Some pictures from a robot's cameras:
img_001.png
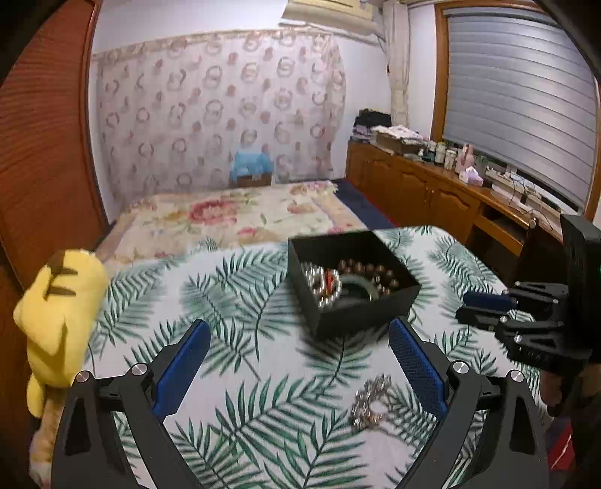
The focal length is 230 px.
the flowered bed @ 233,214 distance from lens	110.9 cm.
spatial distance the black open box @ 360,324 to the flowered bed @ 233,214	99.5 cm.
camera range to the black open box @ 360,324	24.1 cm.
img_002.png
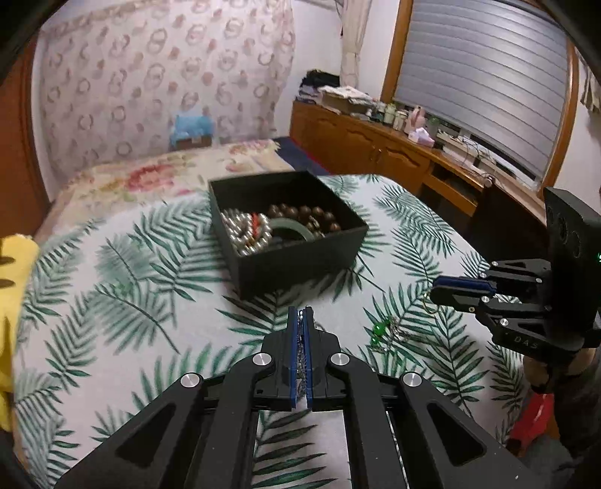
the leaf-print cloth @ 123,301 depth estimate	16.9 cm.
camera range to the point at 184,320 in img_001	25.0 cm.
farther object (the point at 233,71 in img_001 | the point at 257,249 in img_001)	The point at 233,71 in img_001.
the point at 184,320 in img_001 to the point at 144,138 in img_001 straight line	204.3 cm.
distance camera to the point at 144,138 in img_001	148.0 cm.
